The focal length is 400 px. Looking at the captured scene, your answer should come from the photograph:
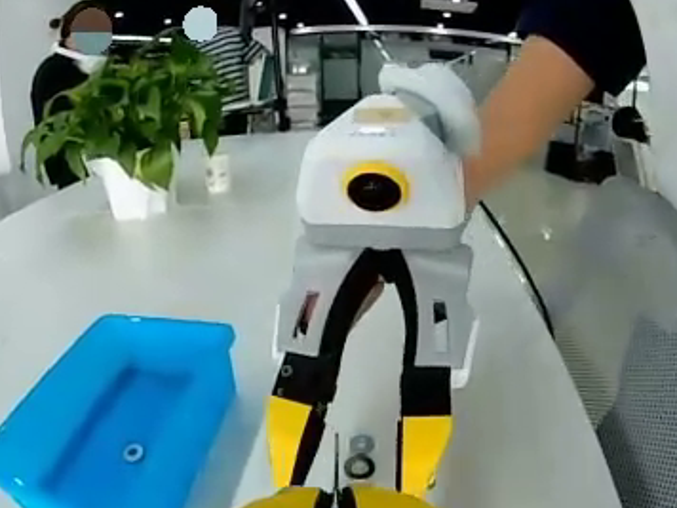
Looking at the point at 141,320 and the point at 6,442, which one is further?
the point at 141,320

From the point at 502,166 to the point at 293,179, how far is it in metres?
0.678

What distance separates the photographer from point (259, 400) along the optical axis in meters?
0.272

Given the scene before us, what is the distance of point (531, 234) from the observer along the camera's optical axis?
2894 millimetres

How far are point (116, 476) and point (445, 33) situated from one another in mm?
6366

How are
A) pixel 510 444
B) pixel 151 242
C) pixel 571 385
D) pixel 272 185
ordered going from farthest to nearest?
pixel 272 185, pixel 151 242, pixel 571 385, pixel 510 444

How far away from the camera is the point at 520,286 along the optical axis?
42.8 cm

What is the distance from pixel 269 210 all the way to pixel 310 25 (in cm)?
577.3

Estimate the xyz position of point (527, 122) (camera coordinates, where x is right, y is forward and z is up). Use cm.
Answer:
(13.6, 25.9, 9.9)

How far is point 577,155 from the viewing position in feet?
14.051

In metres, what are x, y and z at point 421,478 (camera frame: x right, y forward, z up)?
(0.033, 0.138, -0.087)

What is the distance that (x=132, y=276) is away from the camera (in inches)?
18.14

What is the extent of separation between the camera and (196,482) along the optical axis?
20.2cm

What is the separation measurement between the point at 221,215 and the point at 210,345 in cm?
43.8

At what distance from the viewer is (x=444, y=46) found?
5.349 meters

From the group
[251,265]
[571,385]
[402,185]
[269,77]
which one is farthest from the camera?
[269,77]

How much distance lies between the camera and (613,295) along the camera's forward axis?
1.040 feet

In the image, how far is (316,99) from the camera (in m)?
5.806

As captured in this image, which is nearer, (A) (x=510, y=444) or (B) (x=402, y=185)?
(B) (x=402, y=185)

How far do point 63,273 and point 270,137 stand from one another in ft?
4.243

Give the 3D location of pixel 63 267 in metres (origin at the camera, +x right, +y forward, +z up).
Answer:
(-0.410, 0.502, -0.007)

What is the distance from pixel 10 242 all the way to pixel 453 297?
872 mm

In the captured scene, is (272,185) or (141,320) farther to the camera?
(272,185)
